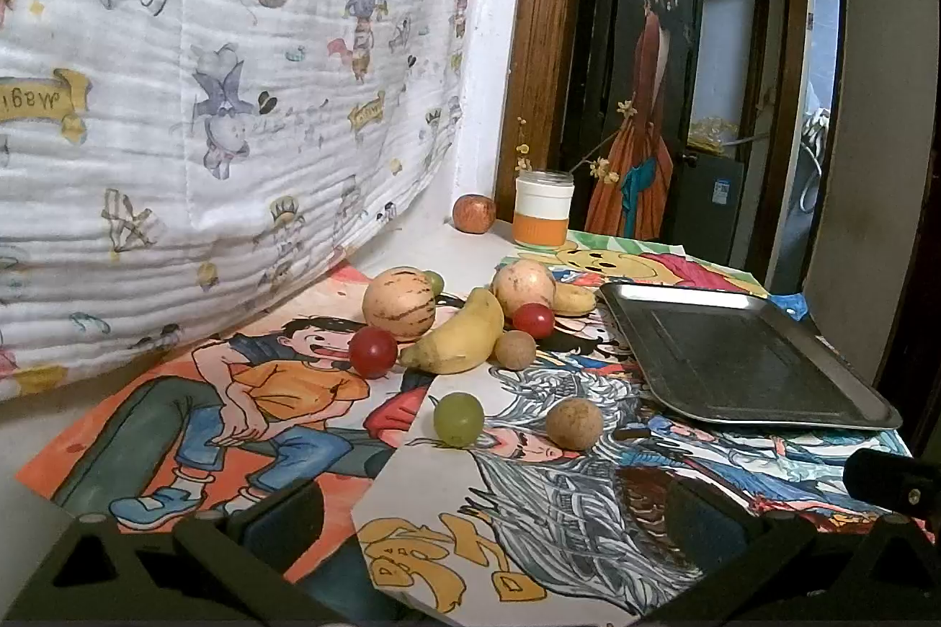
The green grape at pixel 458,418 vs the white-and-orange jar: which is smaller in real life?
green grape
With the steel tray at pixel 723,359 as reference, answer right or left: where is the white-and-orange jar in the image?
left
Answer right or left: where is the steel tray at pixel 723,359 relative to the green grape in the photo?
right
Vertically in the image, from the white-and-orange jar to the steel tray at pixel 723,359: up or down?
down
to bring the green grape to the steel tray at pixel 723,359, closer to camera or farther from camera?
farther
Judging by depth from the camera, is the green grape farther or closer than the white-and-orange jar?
closer
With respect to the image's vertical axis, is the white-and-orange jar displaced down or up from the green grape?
up
